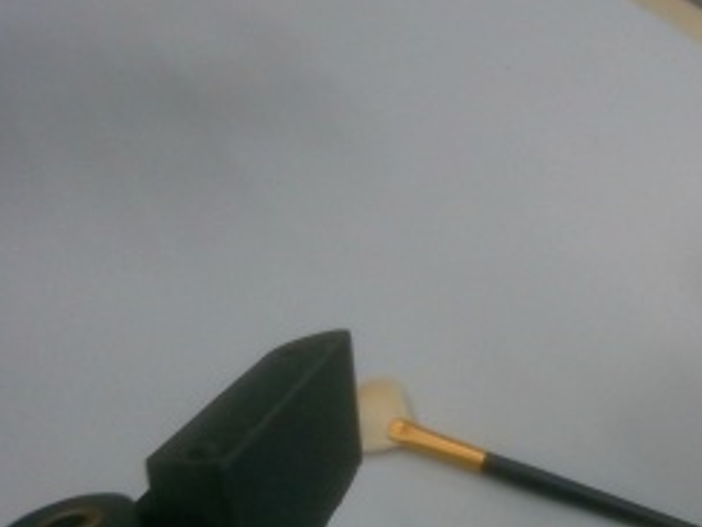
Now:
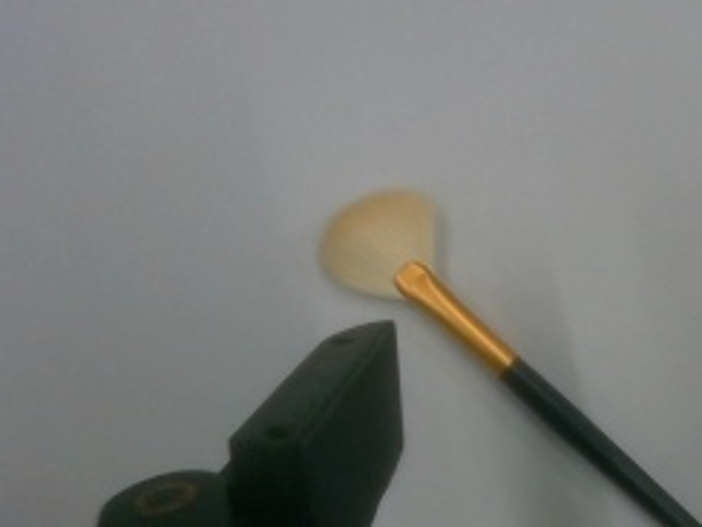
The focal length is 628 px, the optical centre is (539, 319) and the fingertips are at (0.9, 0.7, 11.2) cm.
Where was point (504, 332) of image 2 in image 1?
[476, 443]
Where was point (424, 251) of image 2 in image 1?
[400, 412]
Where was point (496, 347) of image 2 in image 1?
[470, 450]
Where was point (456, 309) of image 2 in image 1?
[434, 437]
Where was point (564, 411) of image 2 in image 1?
[536, 475]
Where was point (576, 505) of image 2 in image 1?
out of view
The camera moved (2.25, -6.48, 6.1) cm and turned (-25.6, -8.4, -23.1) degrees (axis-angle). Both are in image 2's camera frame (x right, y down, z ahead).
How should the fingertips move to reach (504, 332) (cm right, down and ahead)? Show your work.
Match in image 1: (476, 443)
Lens distortion: small
Corrected for the turn = (476, 443) rotated by (25.6, 8.4, 23.1) degrees = (580, 148)
Shift in y = 148 - 332 = -184 px
Pixels from centre = 148 - 319 = -171 px
Depth = (focal length * move down - pixels from centre * move ahead) / shift = (628 * (-6.48) - (-171) * 6.1) / (-184) = (-4069.44 - (-1043.1)) / (-184) = -3026.34 / (-184) = 16.4 cm
Right of the camera = (x - centre x) * depth / focal length = (504 - 539) * 16.4 / 628 = -0.9 cm
Down from the camera = (y - centre y) * depth / focal length = (332 - 319) * 16.4 / 628 = 0.3 cm
Offset = (right, down, depth) - fingertips = (-0.9, 0.3, 16.4) - (0.9, 0.7, 11.2) = (-1.8, -0.4, 5.2) cm
Would closing now pinch that exact spot? no
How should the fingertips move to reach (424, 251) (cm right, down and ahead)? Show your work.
Match in image 1: (400, 412)
Lens distortion: small
Corrected for the turn = (400, 412) rotated by (25.6, 8.4, 23.1) degrees = (521, 87)
Shift in y = 87 - 251 = -164 px
Pixels from centre = 87 - 319 = -232 px
Depth = (focal length * move down - pixels from centre * move ahead) / shift = (628 * (-6.48) - (-232) * 6.1) / (-164) = (-4069.44 - (-1415.2)) / (-164) = -2654.24 / (-164) = 16.2 cm
Right of the camera = (x - centre x) * depth / focal length = (424 - 539) * 16.2 / 628 = -3.0 cm
Down from the camera = (y - centre y) * depth / focal length = (251 - 319) * 16.2 / 628 = -1.8 cm
Offset = (right, down, depth) - fingertips = (-3.0, -1.8, 16.2) - (0.9, 0.7, 11.2) = (-3.9, -2.5, 5.0) cm
Would closing now pinch that exact spot? no
